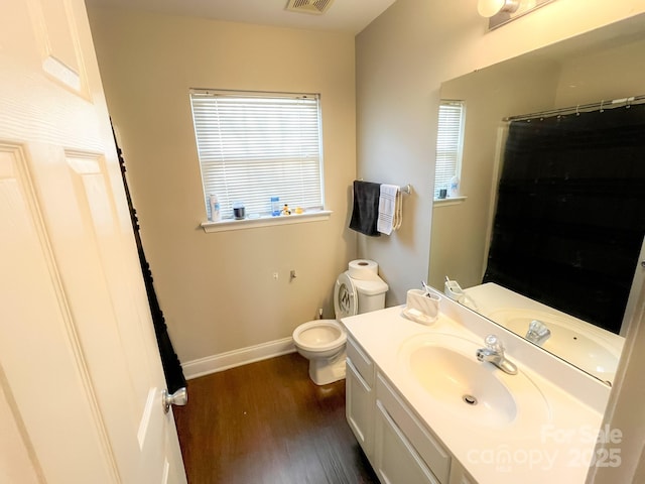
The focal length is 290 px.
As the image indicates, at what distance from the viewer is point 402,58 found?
66.4 inches

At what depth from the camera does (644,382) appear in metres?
0.35

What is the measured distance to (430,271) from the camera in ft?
5.50

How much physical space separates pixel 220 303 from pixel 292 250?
683 mm

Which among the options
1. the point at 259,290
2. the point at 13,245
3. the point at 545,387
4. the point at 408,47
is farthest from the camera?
the point at 259,290

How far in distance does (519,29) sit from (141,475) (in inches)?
69.6

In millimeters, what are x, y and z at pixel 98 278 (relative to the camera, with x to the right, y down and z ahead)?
(-413, 68, 537)

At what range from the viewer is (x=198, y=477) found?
1.56 metres

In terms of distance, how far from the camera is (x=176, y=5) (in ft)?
5.30

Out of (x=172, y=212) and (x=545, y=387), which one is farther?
(x=172, y=212)

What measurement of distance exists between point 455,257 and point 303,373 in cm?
148

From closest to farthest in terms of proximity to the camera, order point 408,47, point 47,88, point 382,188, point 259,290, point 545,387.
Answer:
point 47,88, point 545,387, point 408,47, point 382,188, point 259,290

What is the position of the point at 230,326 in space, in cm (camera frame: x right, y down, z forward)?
(-73, 67, 231)

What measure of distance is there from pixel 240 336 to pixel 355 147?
69.8 inches

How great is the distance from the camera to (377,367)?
1.21 meters

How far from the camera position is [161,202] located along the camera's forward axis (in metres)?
1.92

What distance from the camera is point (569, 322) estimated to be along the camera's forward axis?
3.51 feet

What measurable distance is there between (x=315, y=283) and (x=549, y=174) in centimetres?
178

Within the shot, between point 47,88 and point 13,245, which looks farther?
point 47,88

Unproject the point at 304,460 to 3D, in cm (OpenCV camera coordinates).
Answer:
(-10, 122, 163)

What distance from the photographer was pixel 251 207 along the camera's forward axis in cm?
221

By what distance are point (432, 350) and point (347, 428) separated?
899mm

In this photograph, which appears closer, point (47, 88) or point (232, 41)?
point (47, 88)
